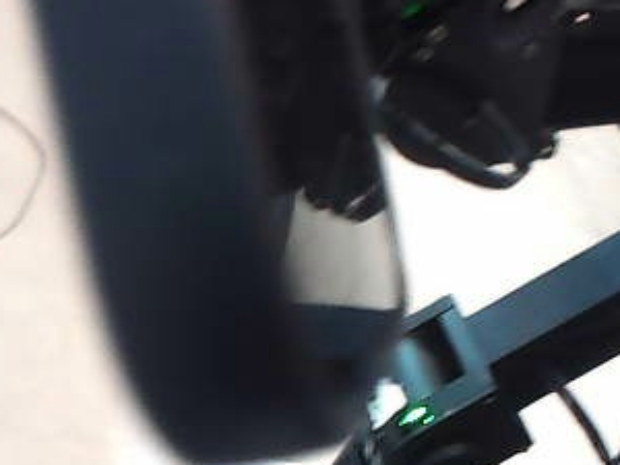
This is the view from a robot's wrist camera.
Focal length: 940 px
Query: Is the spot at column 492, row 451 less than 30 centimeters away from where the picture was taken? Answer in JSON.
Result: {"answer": false}
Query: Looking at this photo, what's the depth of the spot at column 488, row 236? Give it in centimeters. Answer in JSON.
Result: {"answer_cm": 259.6}
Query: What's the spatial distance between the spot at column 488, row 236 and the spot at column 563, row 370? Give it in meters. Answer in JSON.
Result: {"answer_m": 2.209}
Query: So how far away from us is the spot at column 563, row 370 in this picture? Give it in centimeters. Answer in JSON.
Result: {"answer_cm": 42.1}
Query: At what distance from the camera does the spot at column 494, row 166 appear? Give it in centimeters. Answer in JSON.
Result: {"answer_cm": 28.1}
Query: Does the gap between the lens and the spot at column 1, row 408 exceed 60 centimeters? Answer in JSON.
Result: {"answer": true}
